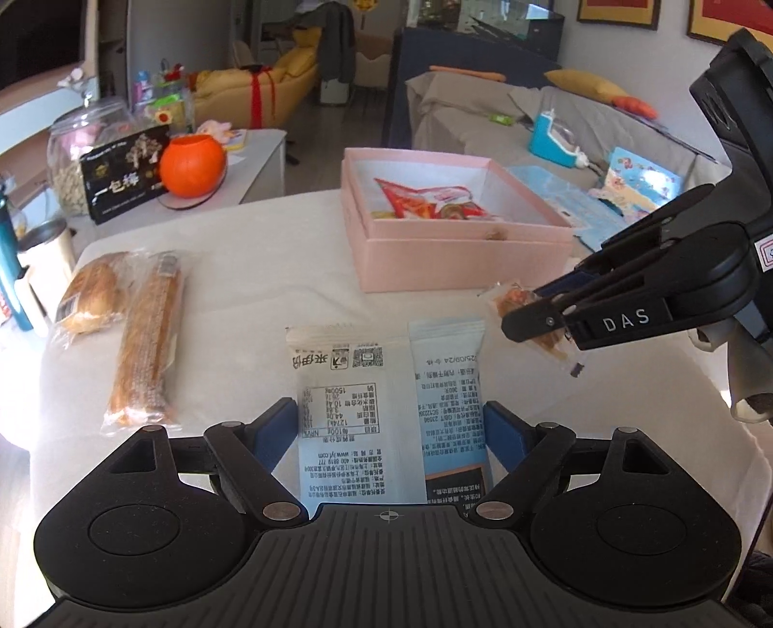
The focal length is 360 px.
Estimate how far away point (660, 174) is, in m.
0.85
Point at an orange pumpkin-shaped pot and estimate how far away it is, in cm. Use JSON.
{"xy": [192, 168], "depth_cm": 60.2}
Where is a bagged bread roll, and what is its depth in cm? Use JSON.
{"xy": [146, 358], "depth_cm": 18.1}
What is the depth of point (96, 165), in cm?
51.5
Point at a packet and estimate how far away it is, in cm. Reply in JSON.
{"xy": [361, 435], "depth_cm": 13.1}
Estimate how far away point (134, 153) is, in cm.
58.0
